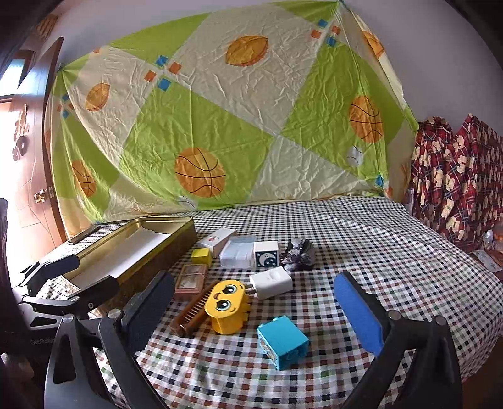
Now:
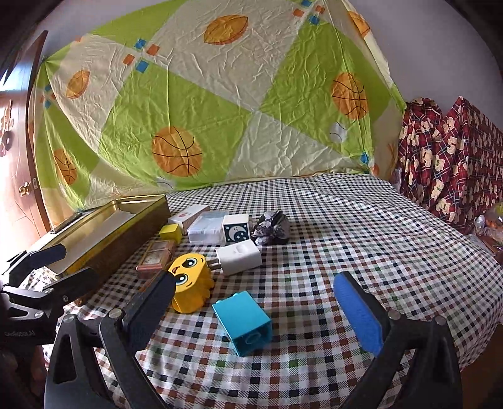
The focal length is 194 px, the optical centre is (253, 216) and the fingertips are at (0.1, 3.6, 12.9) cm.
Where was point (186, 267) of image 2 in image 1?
[227, 294]
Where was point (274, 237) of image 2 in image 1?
[301, 264]
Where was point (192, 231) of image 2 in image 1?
[224, 257]
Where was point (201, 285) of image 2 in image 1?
[242, 310]
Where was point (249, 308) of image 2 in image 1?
[290, 330]
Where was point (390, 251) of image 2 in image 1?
[403, 275]
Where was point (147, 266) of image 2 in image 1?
[184, 289]
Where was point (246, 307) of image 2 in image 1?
[287, 329]
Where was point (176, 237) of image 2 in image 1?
[207, 260]
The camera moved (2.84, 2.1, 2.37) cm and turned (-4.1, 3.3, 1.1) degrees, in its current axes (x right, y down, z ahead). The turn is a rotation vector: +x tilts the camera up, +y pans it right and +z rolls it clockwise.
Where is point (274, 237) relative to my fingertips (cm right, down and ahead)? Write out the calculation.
In image 1: (301, 264)
Lens distortion: too large to triangulate
Estimated depth ≈ 26.0 cm
Right of the camera = (x − centre x) × depth ÷ focal length = (274 − 253) × 26.0 ÷ 194 = 2.8 cm
Down from the camera = (y − centre y) × depth ÷ focal length = (237 − 216) × 26.0 ÷ 194 = 2.8 cm
From the fingertips = (right, down, depth) − fingertips = (2.8, 2.8, 26.0) − (0.1, 3.6, 12.9) = (2.7, -0.8, 13.1) cm
Would the fingertips close on that exact spot? no
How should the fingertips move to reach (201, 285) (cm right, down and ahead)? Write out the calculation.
In image 1: (242, 310)
Lens distortion: too large to triangulate
Estimated depth ≈ 17.3 cm
Right of the camera ≈ -5.0 cm
Down from the camera ≈ 6.6 cm
From the fingertips = (right, down, depth) − fingertips = (-5.0, 6.6, 17.3) − (0.1, 3.6, 12.9) = (-5.1, 3.0, 4.4) cm
Would the fingertips close on that exact spot? no
